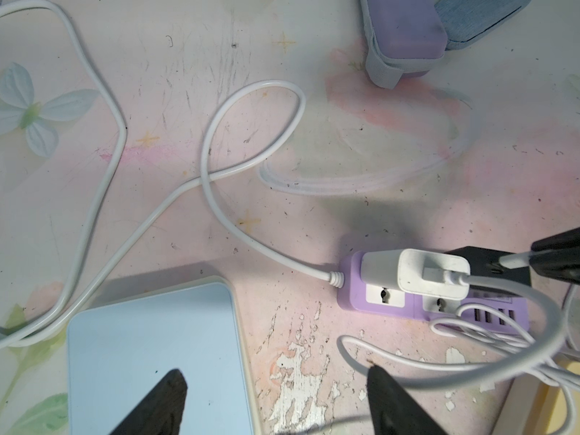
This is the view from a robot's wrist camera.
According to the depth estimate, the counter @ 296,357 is 0.213 m from the camera.
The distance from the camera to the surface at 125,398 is 0.161 m.
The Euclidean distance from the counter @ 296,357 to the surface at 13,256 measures 0.272 m.
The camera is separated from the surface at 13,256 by 0.206 m.
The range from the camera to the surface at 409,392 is 0.217 m.
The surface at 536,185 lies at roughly 0.296 m from the camera.
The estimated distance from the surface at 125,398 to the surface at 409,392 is 0.233 m.
